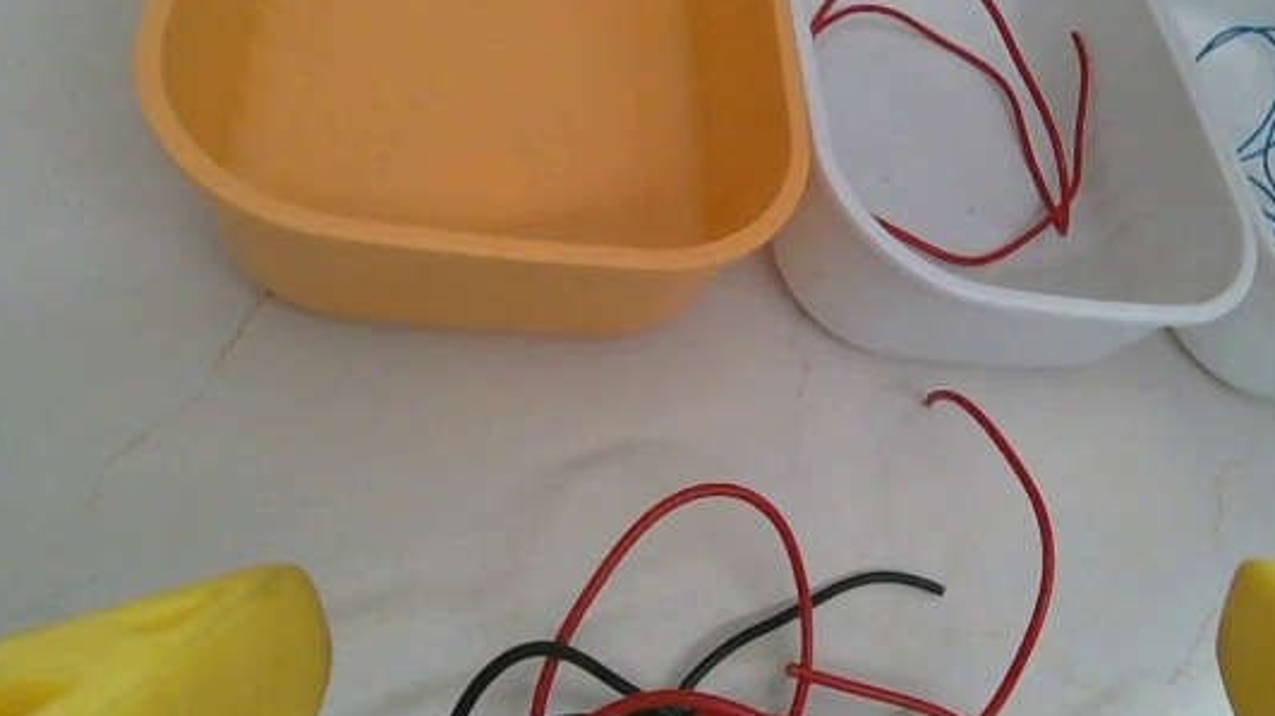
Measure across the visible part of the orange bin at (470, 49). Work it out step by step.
True size: about 16.7 cm
Edge pixels: (147, 11), (789, 11)
Size in the image = 789 - 147 = 642 px
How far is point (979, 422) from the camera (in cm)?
30.5
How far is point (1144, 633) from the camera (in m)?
0.296
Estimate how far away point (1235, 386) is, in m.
0.363
